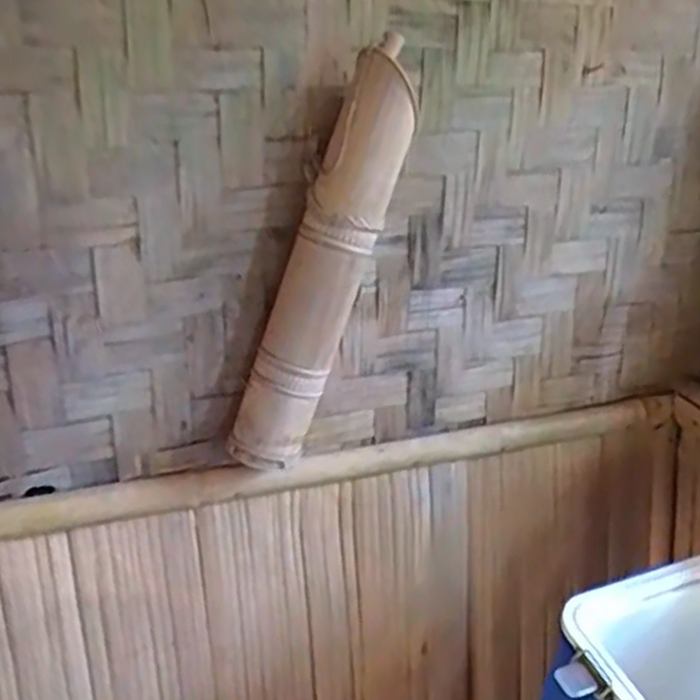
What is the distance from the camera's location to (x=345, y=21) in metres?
0.70

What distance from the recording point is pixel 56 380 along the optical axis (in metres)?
0.72

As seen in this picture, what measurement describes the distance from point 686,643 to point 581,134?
1.904 feet

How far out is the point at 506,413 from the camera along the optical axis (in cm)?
92.7

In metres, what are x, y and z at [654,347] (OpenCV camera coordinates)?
(0.413, -0.004, 0.982)

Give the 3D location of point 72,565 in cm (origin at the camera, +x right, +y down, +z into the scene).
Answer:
(-29.9, 23.2, 77.9)

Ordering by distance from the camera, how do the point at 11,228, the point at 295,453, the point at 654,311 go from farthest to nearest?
the point at 654,311 → the point at 295,453 → the point at 11,228

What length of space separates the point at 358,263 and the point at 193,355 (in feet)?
0.67

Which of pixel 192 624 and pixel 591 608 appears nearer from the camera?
pixel 591 608

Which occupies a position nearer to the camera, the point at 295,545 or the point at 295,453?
the point at 295,453

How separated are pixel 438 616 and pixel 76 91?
743 mm

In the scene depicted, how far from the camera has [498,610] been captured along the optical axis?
97.0 centimetres

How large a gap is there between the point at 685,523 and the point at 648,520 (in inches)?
1.84

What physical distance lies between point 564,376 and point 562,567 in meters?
0.27

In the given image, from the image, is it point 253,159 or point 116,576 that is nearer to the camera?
point 253,159

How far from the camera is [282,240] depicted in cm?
76.2

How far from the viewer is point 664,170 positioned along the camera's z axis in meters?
0.88

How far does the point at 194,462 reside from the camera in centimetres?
79.8

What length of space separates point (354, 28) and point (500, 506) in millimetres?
597

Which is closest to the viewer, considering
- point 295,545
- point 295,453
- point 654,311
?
point 295,453

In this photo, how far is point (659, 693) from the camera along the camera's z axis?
79.9cm

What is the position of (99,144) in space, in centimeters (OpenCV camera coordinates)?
(-23.4, -19.2, 67.7)

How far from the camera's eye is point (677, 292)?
0.97 meters
